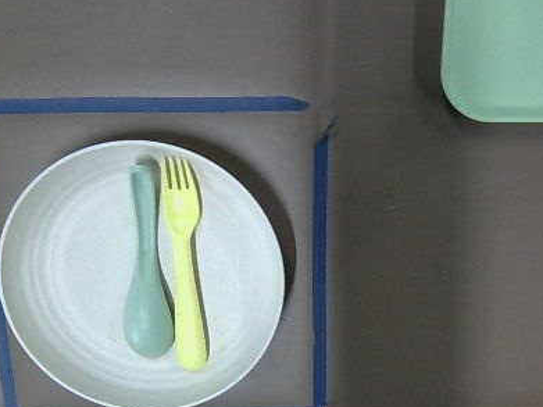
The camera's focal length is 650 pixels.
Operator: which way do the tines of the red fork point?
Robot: the fork is actually yellow, and its tines point toward the top of the photo.
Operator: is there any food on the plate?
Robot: no, no food on it
Operator: What is the distance between the camera and the point at [368, 196]? Roughly is fine.
Robot: 47 centimeters
Operator: Distance from the point at [299, 131] to the fork at [189, 268]? Roughly is fine.
Robot: 13 centimeters
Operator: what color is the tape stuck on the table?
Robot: the tape is blue.
Operator: From where this photo was taken, how far away is the fork at [189, 268]? Roughly is fine.
Robot: 48 centimeters
